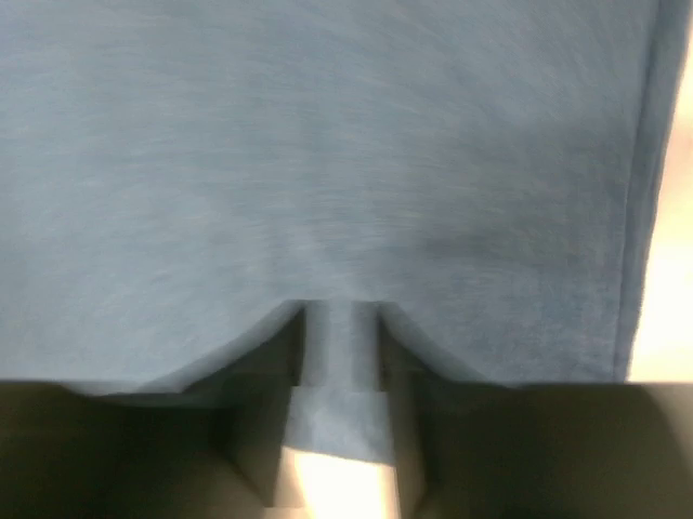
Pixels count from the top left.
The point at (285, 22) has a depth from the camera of 15 centimeters.
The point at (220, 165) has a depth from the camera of 18 centimeters.
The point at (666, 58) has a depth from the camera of 12 centimeters.
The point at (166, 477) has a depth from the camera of 6 centimeters.
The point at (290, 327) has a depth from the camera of 17 centimeters.
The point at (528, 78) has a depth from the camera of 13 centimeters.
